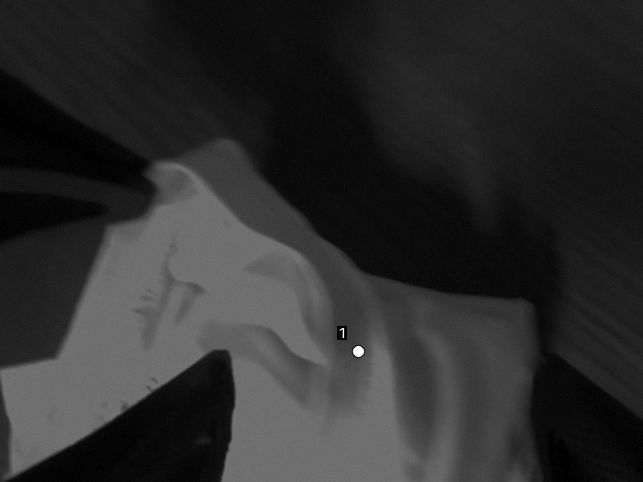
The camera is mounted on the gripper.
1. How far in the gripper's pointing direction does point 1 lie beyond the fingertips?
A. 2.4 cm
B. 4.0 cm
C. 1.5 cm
B
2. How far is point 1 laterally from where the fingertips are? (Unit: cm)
0.8 cm to the left
